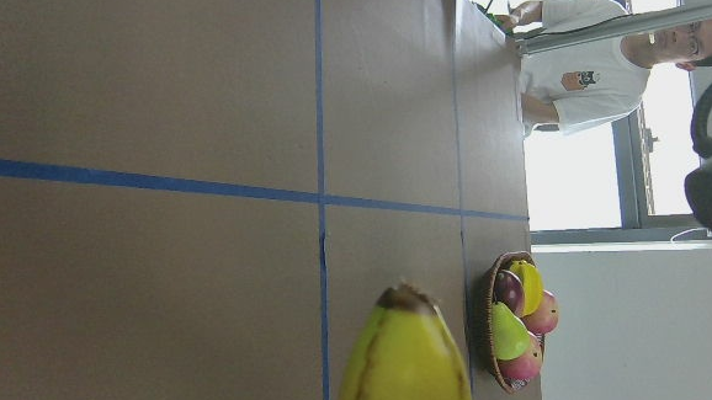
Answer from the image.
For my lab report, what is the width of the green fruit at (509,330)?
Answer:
5.2cm.
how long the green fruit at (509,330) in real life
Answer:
7.5cm.
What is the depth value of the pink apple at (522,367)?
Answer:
92.3cm.
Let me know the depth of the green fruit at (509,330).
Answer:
88.1cm.
